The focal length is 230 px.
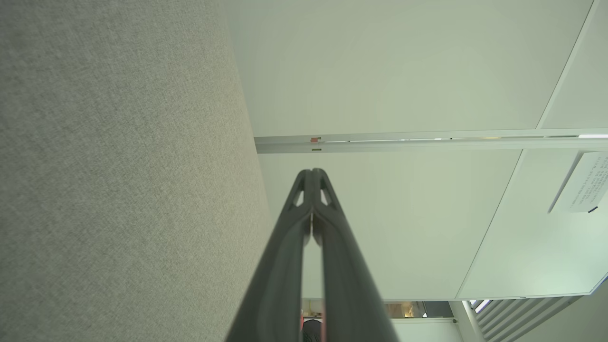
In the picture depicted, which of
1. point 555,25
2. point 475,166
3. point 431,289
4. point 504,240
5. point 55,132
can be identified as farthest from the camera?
point 431,289

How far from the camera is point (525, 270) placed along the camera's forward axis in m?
0.925

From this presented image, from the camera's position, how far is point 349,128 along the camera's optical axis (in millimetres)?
718

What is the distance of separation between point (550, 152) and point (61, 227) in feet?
3.470

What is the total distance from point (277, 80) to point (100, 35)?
0.546 metres

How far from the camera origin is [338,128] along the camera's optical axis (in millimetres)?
720

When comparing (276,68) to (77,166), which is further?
(276,68)

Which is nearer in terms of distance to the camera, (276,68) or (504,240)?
(276,68)

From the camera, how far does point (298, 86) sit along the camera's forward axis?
664 mm

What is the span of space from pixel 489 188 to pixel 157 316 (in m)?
0.934

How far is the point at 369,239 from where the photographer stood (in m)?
0.942

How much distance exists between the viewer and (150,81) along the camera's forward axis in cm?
18.9

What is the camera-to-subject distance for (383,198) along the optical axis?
0.837 m

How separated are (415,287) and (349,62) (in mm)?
1024

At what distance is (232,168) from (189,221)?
0.115 metres

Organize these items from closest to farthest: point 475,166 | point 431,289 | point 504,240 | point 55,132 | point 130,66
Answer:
point 55,132, point 130,66, point 475,166, point 504,240, point 431,289

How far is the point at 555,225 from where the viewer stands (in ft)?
2.636

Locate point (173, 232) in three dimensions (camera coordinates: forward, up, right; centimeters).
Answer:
(21.7, -6.5, -12.3)

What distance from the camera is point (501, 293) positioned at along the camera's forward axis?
1.020 m

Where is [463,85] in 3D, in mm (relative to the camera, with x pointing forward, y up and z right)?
(599, 207, 423)

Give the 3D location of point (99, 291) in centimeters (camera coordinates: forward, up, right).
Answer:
(15.1, -8.8, -14.0)

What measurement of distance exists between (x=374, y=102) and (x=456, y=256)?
2.440 ft

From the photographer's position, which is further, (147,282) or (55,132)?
(147,282)
